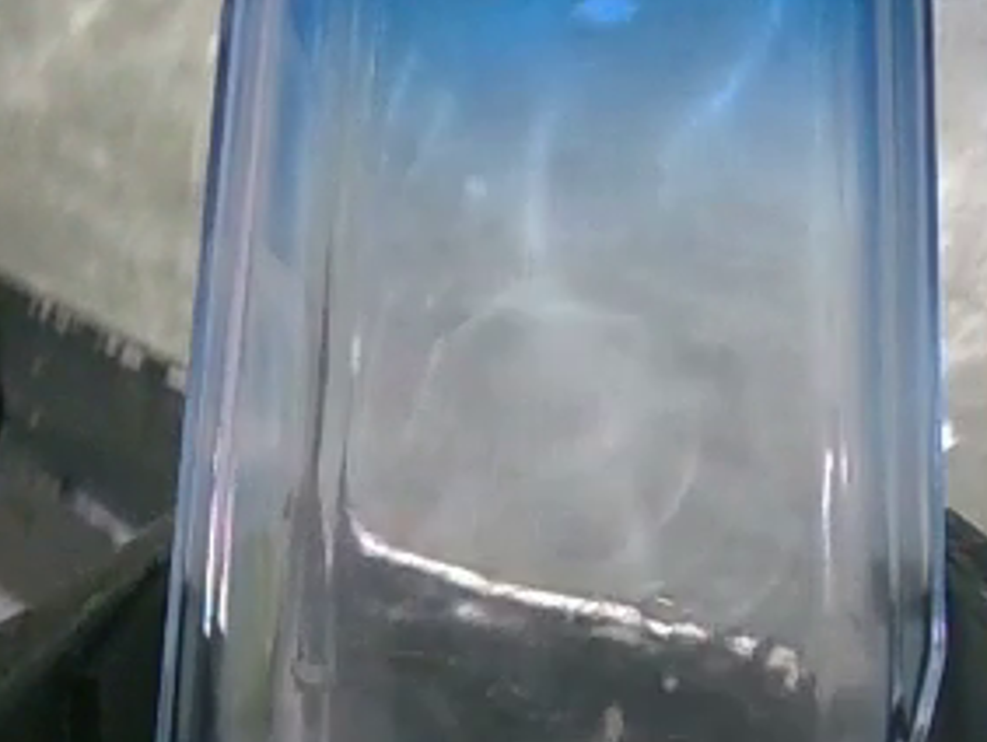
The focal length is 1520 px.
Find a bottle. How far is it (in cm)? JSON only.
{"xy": [582, 204], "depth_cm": 11.6}
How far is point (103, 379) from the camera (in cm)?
45.3
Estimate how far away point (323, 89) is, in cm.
11.6
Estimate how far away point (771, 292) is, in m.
0.12
